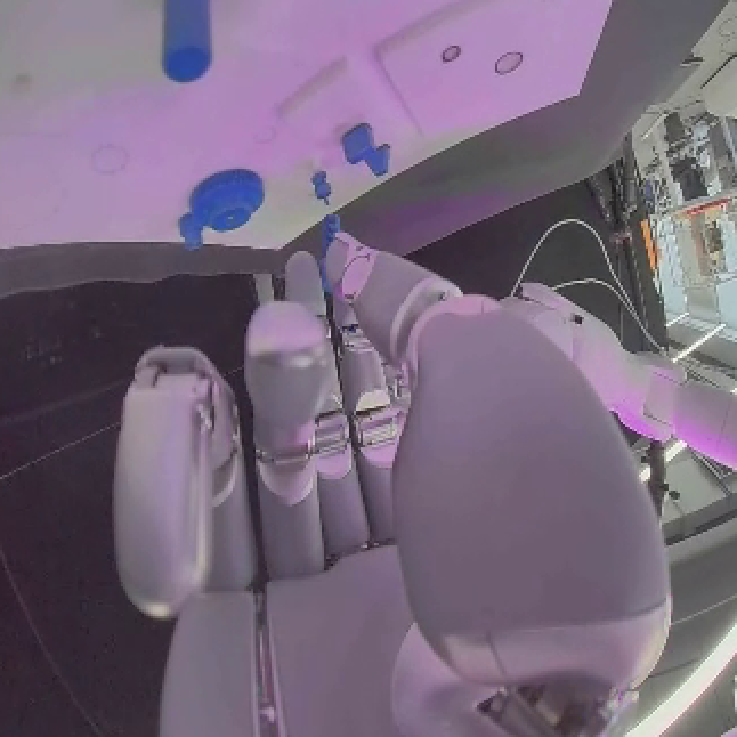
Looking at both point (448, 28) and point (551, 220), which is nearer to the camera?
point (448, 28)

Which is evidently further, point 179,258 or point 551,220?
point 551,220

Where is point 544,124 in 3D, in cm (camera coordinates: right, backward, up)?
(19.2, -27.3, 22.8)

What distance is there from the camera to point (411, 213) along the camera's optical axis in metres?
0.455

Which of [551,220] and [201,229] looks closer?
[201,229]

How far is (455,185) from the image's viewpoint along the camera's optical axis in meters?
0.401

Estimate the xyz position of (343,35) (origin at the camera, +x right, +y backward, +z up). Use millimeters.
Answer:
(-20, -129, 140)

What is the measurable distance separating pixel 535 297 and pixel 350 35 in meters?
0.307

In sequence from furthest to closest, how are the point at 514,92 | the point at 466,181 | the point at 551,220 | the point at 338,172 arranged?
the point at 551,220 → the point at 466,181 → the point at 338,172 → the point at 514,92

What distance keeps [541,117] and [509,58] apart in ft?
0.443

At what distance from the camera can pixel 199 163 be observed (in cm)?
18.6

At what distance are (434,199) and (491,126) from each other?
0.574 ft

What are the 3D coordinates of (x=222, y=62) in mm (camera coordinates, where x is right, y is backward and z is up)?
(-79, -120, 120)

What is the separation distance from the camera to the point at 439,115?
0.219 meters

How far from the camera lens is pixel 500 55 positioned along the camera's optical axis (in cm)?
15.8

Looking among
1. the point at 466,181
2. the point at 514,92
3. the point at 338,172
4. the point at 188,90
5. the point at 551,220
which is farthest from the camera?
the point at 551,220

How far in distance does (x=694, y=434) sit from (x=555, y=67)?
46.8 cm

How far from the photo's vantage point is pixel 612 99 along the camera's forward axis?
228 mm

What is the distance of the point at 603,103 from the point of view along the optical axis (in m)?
0.238

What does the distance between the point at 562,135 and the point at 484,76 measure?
22.2 cm

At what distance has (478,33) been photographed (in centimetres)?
13.7

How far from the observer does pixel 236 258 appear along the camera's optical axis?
37.6 centimetres

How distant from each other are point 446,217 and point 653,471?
2.012 feet
